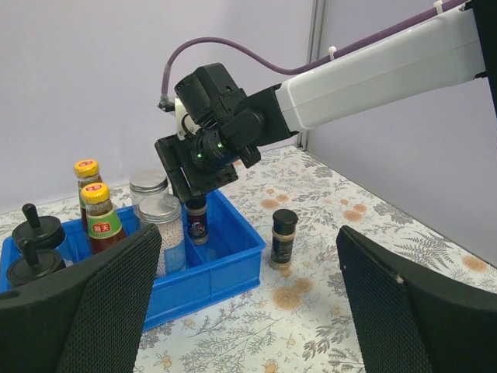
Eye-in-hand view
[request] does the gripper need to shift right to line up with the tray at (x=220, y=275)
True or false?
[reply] false
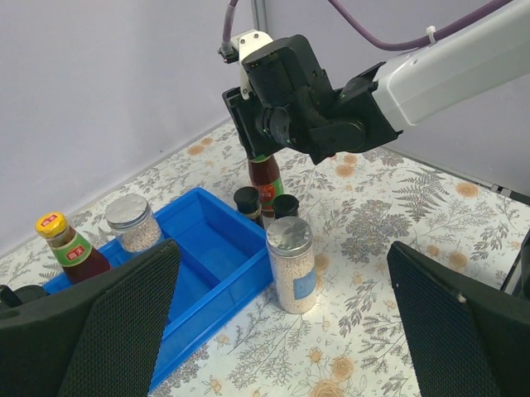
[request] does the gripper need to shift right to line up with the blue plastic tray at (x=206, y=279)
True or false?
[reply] false
